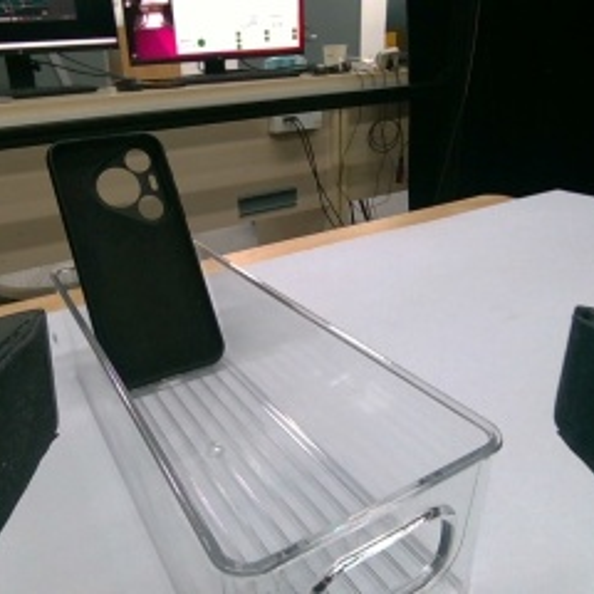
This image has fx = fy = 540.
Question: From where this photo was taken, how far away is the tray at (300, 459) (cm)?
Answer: 27.1 centimeters

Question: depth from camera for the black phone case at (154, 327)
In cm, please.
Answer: 34.6 centimeters

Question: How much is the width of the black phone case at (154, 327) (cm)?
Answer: 7.7 centimeters

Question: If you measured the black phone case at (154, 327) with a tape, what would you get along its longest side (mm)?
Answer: 164 millimeters

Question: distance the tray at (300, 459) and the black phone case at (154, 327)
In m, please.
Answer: 0.130 meters

